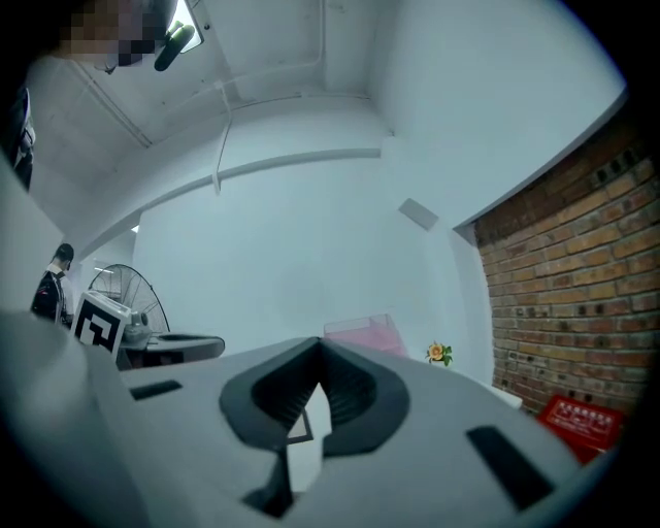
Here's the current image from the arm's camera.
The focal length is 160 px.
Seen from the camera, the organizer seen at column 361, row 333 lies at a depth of 70.6cm.
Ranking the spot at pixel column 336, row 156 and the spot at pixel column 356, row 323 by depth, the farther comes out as the spot at pixel column 336, row 156.
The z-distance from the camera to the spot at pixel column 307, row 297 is 80.1cm.
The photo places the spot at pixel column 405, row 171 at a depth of 79.0cm.
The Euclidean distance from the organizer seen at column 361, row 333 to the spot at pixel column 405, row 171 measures 95.0cm.
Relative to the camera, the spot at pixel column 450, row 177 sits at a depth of 60.7cm.
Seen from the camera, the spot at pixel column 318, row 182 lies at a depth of 94.7cm.
